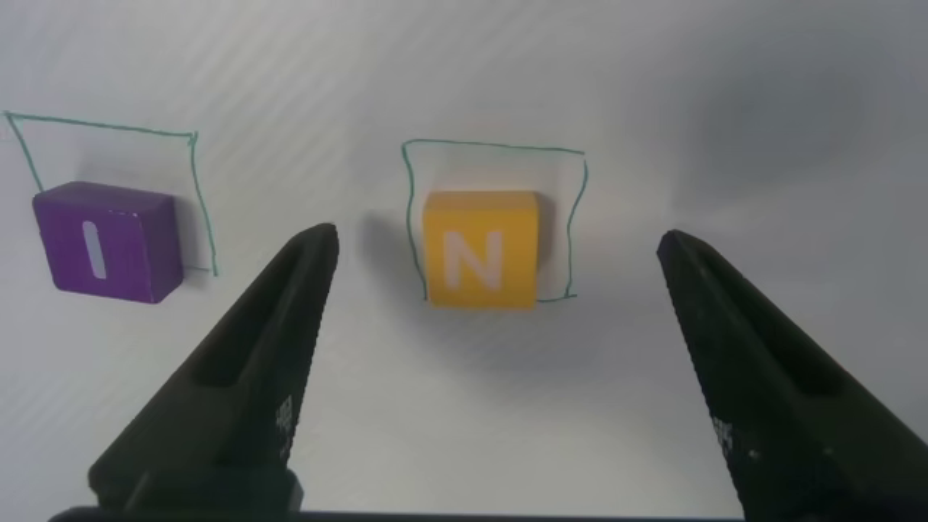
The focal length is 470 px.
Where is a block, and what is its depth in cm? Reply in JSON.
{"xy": [108, 225], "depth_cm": 12.4}
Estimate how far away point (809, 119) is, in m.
0.12
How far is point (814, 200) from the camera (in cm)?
13.0
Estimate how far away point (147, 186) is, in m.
0.14
